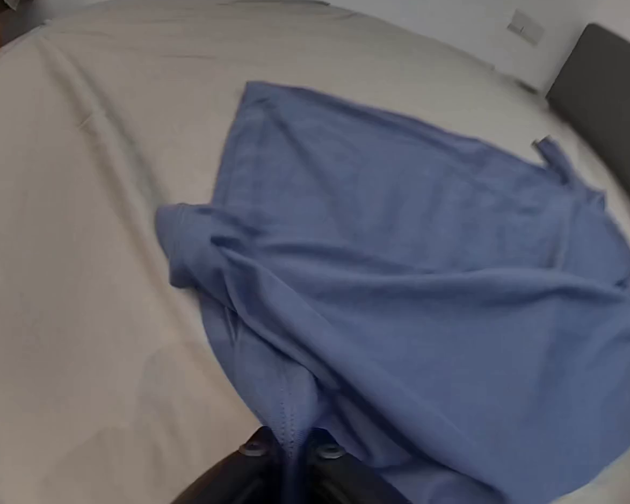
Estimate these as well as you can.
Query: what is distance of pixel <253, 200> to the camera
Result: 19.3 cm
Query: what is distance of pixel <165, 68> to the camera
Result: 29.8 cm
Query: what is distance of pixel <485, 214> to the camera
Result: 24.5 cm
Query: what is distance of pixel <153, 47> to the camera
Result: 35.0 cm
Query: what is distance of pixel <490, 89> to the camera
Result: 65.5 cm
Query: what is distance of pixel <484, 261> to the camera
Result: 21.0 cm
